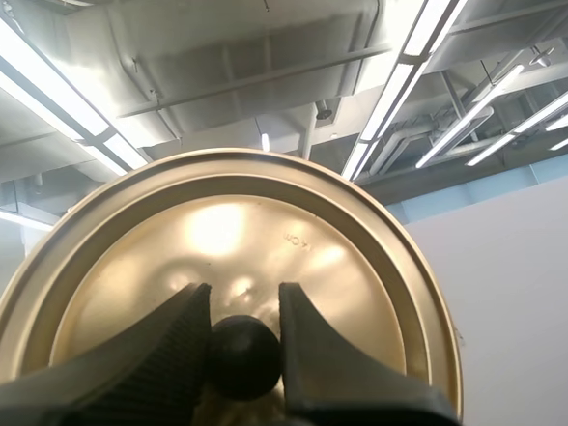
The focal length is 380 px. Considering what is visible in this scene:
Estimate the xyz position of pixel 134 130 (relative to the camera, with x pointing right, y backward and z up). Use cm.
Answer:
(-97.8, -244.5, 53.9)

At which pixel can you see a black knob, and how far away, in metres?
[244,359], 0.115 metres

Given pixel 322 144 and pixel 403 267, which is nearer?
pixel 403 267

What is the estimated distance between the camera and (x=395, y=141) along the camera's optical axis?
4883mm

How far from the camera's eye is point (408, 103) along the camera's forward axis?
4.330 metres

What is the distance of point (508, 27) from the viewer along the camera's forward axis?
7.939 ft

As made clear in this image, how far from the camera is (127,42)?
1827 millimetres

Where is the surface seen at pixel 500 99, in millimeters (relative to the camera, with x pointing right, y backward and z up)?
(2966, -5055, 1561)

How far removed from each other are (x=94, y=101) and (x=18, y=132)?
54.8cm

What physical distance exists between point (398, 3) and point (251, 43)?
0.796 meters

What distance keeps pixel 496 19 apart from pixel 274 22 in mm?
1437

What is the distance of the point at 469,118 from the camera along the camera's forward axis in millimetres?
3913

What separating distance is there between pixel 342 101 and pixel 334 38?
5.827 ft

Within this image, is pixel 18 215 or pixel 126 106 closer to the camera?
pixel 126 106

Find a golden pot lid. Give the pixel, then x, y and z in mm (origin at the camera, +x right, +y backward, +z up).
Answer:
[259,215], at (-10, -152, -1)

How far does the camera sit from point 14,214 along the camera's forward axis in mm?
3070

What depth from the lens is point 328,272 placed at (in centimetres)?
15.1

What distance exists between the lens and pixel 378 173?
5592 mm

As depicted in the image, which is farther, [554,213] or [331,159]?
[331,159]
